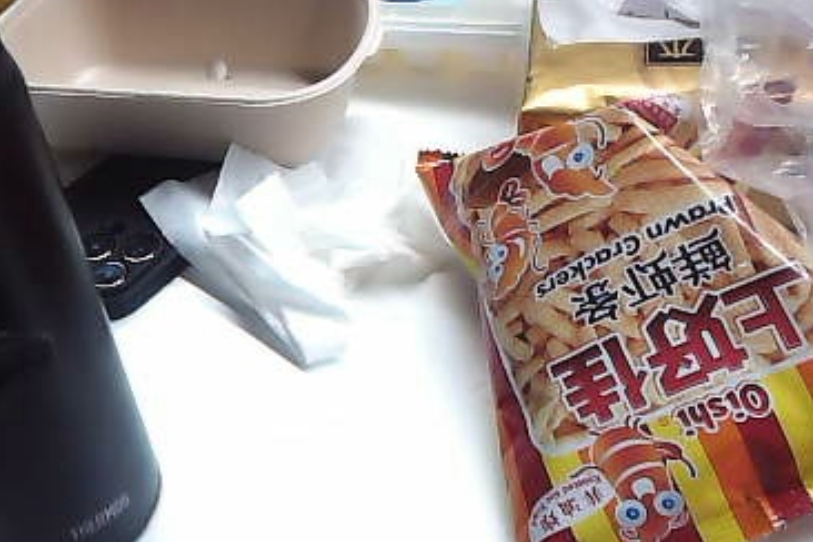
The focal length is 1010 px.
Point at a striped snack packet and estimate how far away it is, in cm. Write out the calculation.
Position in the image: (689, 396)
Edge pixels: (647, 100), (763, 533)
Apparent size = √((763 - 647)² + (533 - 100)²) = 448 px
Actual size ≈ 14.4 cm
Distance = focal length × actual size / apparent size = 1010 × 14.4 / 448 = 32.5 cm
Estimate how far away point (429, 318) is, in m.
0.405
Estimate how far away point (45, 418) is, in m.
0.283
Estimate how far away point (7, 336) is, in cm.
25.1
